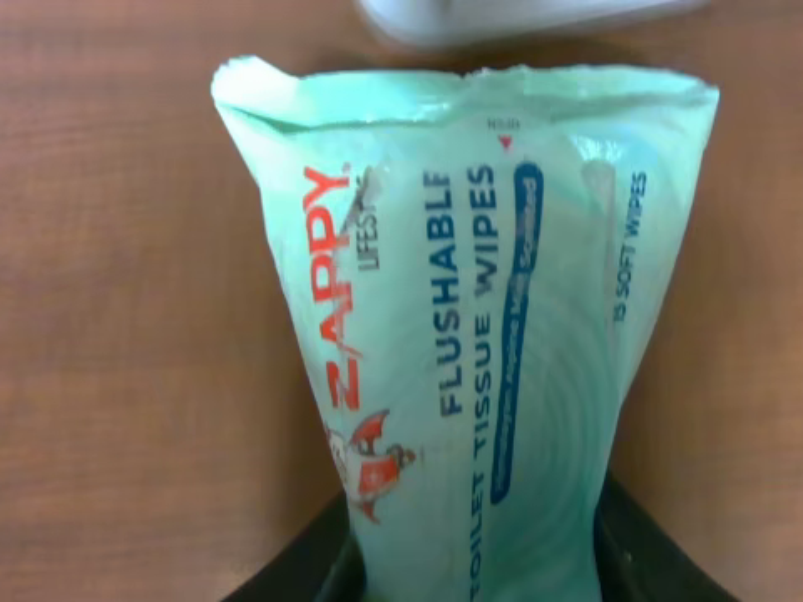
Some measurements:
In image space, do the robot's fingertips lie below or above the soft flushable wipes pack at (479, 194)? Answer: below
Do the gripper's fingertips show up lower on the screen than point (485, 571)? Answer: nope
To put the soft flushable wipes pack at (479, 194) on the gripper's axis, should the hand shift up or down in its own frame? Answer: up
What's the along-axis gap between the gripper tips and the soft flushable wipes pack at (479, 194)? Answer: 0.4 inches
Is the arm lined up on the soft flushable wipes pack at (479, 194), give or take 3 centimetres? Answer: nope
